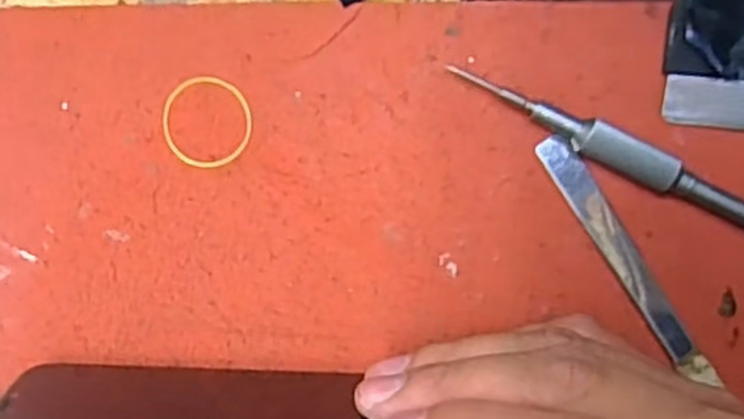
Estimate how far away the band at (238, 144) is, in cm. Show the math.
Endpoints: (207, 75), (207, 171)
Physical size ≈ 3.1 cm
Size in the image = 171 − 75 = 96 px
Focal length ≈ 810 px
Depth = focal length × physical size ÷ size in the image = 810 × 3.1 ÷ 96 = 26.2 cm
